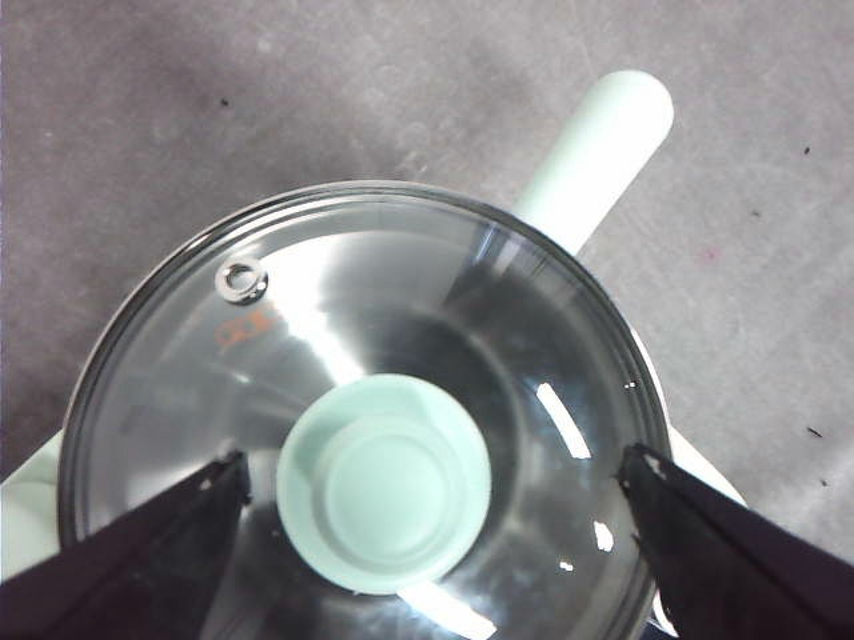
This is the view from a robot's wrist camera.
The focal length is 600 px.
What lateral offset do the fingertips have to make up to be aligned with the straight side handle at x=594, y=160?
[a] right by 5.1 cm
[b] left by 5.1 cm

a

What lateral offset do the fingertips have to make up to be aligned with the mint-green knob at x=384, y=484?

left by 1.1 cm

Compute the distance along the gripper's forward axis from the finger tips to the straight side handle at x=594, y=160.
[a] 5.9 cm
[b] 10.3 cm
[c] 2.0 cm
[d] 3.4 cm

b

